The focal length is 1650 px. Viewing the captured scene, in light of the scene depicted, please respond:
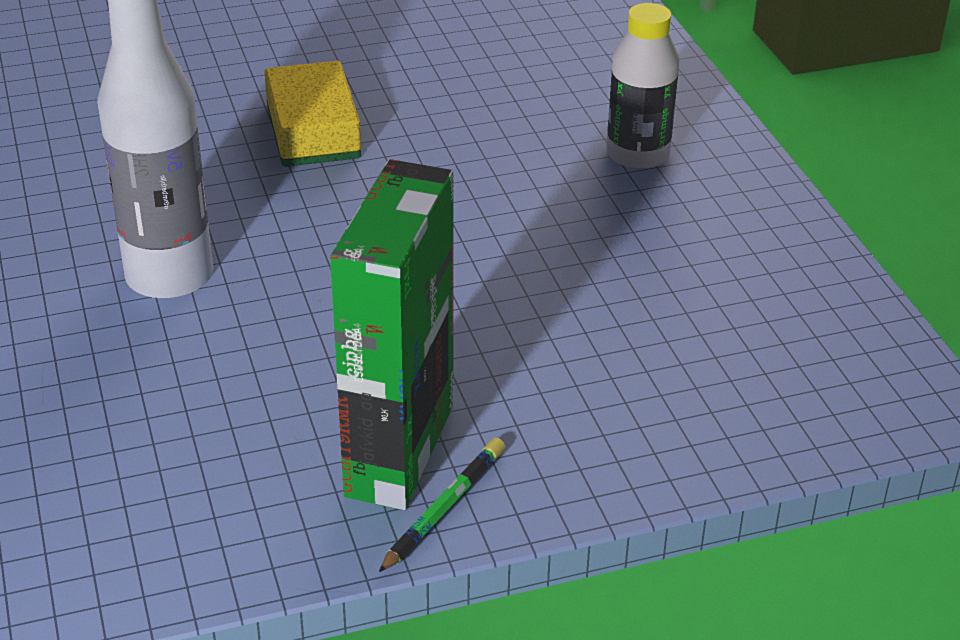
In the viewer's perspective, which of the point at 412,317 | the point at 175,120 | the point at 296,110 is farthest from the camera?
the point at 296,110

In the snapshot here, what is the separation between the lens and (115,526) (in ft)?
3.090

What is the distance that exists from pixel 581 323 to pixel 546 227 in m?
0.110

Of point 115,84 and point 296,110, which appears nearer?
point 115,84

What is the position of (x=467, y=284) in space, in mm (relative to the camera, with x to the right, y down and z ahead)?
(-8, -24, 1121)

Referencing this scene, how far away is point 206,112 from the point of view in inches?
50.66

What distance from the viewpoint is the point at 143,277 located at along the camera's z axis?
3.599 feet

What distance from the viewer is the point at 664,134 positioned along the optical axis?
4.008ft

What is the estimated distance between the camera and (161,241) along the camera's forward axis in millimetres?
1076

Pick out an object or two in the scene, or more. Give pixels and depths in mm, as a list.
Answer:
- bottle (643, 90): 1191 mm
- sponge (312, 113): 1225 mm

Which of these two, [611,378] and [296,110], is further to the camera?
[296,110]

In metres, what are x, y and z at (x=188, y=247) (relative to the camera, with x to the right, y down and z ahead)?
(-0.192, -0.048, 1.088)

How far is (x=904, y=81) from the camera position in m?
2.816

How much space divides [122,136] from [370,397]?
0.257 metres

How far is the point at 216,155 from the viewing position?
1.240 meters

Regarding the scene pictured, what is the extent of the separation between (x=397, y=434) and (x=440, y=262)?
99 mm

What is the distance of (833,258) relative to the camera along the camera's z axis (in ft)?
3.769

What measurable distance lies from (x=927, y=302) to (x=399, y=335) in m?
1.620
